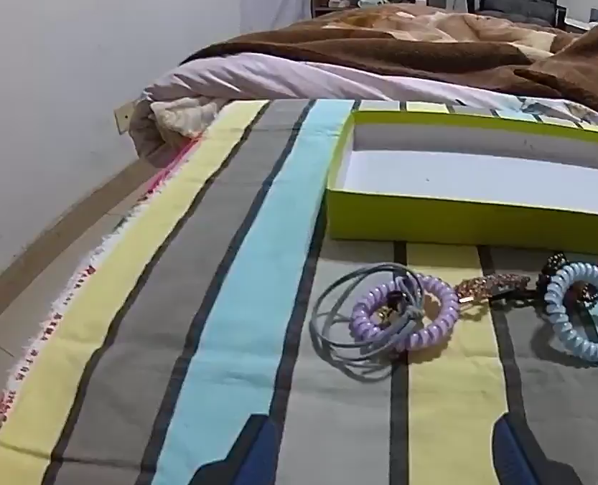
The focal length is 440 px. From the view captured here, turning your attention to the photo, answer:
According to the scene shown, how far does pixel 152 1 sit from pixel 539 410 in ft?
5.501

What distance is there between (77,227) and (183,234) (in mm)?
1231

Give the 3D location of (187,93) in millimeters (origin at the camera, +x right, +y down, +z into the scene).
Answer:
(-206, -268, 747)

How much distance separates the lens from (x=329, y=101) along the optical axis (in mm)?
493

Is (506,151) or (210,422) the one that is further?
(506,151)

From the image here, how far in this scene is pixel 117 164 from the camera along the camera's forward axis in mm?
1457

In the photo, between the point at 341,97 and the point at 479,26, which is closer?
the point at 341,97

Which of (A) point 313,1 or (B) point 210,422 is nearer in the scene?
(B) point 210,422

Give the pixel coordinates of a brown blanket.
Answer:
(533,58)

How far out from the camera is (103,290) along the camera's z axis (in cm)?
25.7

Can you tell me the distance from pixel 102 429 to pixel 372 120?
31.4 cm

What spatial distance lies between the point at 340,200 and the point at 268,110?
26.5 centimetres

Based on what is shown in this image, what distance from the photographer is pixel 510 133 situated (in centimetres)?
35.2

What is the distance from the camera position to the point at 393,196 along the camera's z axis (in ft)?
0.817

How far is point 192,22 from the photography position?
1.593 m

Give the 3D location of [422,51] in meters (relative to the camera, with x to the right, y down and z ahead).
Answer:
(0.223, -0.384, 0.789)

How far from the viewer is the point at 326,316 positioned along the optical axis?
8.71 inches

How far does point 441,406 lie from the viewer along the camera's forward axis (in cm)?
16.9
